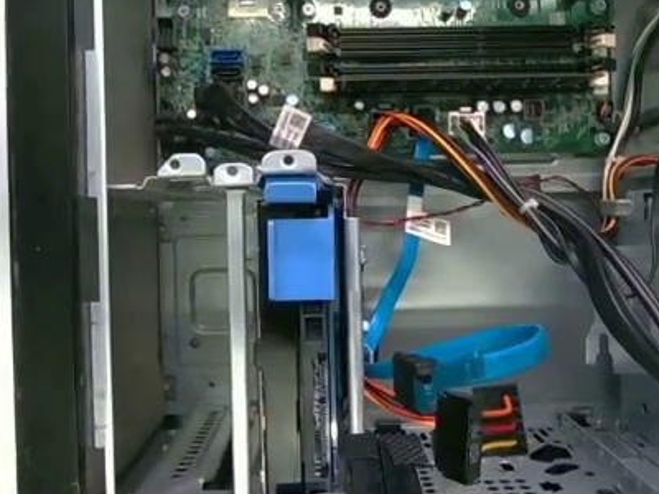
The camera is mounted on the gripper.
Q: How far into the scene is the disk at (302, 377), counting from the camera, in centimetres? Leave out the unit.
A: 21.7
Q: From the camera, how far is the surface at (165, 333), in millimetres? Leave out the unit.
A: 364
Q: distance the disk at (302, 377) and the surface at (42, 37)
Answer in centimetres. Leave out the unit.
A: 13.2
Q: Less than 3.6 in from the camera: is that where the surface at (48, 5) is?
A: No
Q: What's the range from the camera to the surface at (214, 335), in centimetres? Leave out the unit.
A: 36.6
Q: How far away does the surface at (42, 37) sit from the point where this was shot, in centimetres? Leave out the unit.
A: 18.9
